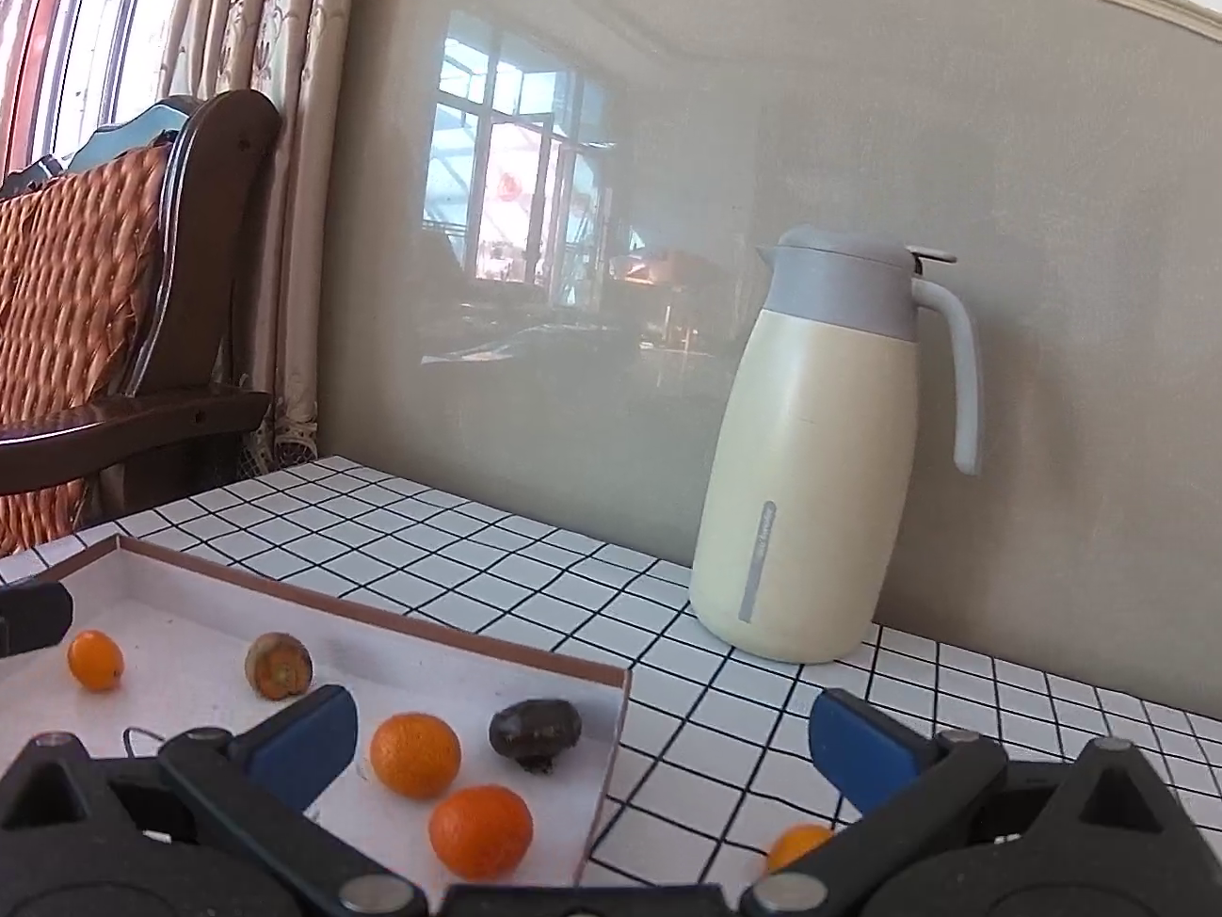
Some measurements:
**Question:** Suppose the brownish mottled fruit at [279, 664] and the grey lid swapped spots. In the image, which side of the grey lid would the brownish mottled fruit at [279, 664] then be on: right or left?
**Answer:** right

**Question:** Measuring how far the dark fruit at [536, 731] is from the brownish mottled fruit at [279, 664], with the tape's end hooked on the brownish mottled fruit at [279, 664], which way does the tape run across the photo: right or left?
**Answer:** right

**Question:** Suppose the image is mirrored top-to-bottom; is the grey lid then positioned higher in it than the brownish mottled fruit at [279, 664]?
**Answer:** no

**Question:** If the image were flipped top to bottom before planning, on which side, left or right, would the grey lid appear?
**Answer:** right

